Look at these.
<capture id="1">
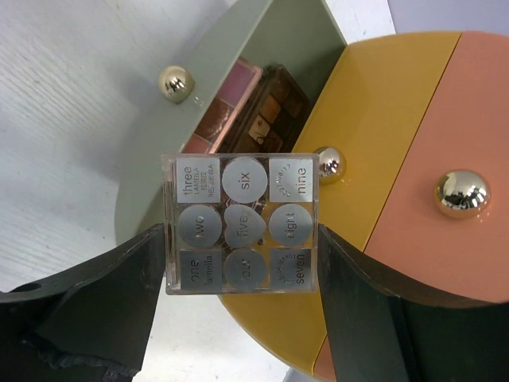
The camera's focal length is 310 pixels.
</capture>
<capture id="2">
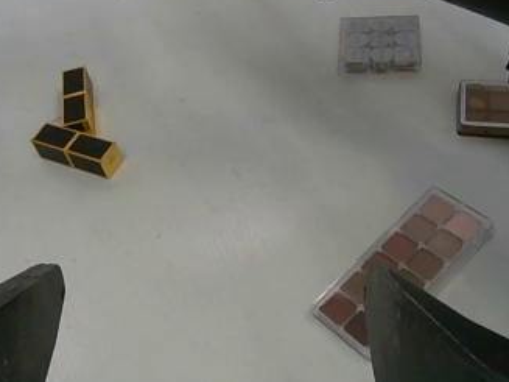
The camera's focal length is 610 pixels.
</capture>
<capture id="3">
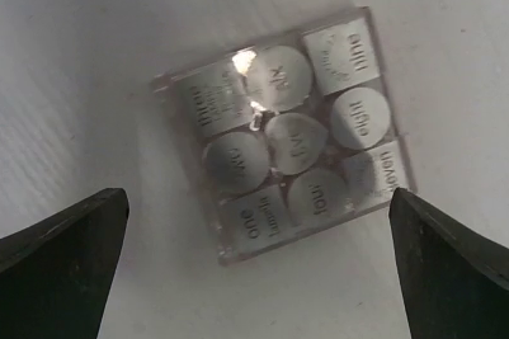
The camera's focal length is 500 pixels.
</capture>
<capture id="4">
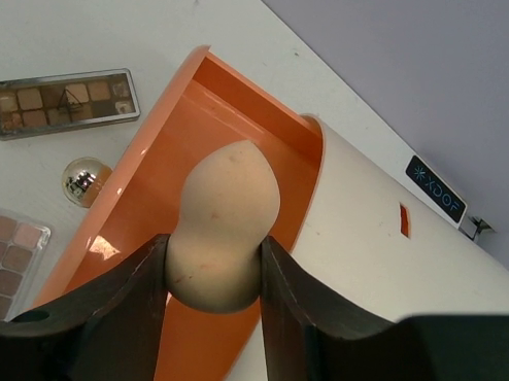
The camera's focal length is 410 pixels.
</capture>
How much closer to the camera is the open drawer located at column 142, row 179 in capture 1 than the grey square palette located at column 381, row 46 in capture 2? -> 34.6 cm
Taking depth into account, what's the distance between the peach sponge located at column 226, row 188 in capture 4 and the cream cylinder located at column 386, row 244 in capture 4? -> Roughly 10.0 cm
